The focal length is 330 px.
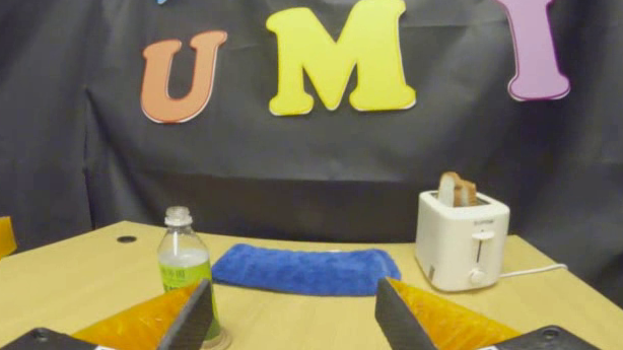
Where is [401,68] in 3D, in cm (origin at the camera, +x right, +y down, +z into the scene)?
(21.3, -27.9, 72.5)

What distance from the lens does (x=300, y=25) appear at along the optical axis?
2.594ft

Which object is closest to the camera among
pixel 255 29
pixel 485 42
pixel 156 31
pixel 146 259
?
pixel 485 42

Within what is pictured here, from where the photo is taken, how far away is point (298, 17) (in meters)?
0.788

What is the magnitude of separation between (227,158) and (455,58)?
2.139 feet

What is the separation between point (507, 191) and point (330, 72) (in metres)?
0.539

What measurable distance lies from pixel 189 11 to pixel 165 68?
226mm

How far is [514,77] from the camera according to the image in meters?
0.616

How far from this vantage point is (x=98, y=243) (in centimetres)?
80.2

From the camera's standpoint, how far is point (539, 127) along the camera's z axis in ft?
2.055

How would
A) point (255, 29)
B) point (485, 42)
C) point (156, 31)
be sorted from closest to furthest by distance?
point (485, 42) → point (255, 29) → point (156, 31)

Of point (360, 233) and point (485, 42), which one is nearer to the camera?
point (485, 42)

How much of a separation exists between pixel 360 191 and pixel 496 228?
0.375 meters

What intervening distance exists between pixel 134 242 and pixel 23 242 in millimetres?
523

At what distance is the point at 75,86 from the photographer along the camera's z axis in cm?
99.1

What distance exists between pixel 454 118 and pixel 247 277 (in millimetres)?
585

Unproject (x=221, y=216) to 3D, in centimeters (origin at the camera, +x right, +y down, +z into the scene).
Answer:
(-26.1, 13.9, 95.3)

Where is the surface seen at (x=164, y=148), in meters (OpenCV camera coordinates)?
(-0.454, -0.093, 0.969)

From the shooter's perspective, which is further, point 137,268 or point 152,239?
point 152,239

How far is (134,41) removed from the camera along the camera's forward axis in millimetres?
988

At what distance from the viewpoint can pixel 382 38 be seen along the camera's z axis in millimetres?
727

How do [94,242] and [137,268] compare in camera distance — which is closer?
[137,268]

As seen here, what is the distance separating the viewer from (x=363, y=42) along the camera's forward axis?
74.4cm
